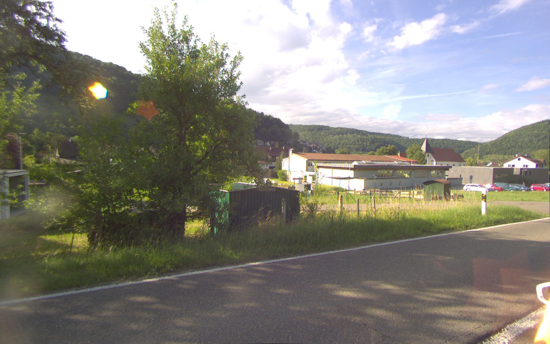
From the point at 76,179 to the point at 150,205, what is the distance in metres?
1.66

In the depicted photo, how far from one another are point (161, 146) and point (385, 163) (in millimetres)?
60392

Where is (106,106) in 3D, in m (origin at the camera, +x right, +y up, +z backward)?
(-3.49, 1.32, -5.77)

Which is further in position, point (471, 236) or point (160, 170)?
point (471, 236)

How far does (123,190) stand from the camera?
6293 mm

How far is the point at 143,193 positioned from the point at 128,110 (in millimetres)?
2024

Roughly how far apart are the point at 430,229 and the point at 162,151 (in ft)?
22.9

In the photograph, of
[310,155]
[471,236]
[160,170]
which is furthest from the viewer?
[310,155]

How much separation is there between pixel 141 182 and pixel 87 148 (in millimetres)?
2382

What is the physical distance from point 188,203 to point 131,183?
1203mm

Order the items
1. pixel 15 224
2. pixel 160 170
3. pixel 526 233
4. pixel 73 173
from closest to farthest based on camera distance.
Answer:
pixel 160 170, pixel 73 173, pixel 526 233, pixel 15 224

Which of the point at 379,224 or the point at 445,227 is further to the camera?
the point at 445,227

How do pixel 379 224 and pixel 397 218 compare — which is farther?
pixel 397 218

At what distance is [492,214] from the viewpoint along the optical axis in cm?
976

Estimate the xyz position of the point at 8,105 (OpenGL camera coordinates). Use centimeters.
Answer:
(-880, 217, -923)

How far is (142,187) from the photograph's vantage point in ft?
18.6

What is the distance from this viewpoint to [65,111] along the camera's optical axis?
5.66m

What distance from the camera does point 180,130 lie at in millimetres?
6735

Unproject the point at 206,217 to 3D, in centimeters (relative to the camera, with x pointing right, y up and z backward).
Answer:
(-176, -105, -706)

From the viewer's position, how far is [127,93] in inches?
206

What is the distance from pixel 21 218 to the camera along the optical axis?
12.1 metres

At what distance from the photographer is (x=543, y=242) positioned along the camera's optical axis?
20.9ft

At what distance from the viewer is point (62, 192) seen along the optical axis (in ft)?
19.2
